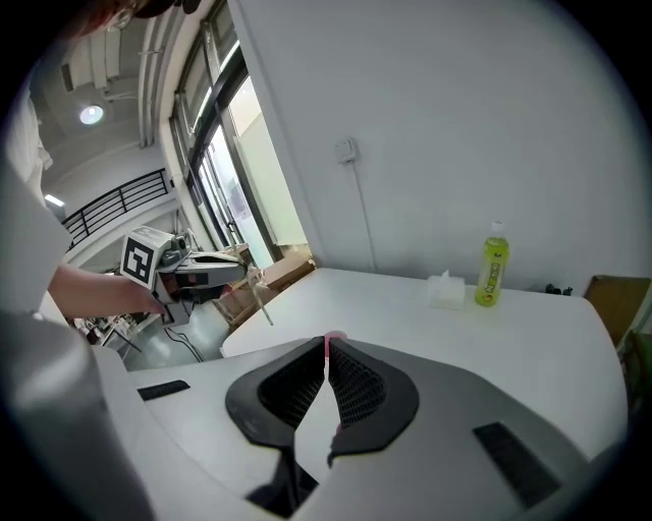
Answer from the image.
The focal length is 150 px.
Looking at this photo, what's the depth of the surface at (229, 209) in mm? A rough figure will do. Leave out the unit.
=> 1899
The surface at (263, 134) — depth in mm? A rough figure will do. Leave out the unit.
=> 1032
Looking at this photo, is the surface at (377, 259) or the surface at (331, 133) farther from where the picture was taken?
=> surface at (377, 259)
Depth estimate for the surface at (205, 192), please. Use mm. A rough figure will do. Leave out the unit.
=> 2242
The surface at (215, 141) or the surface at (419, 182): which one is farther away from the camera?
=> surface at (215, 141)
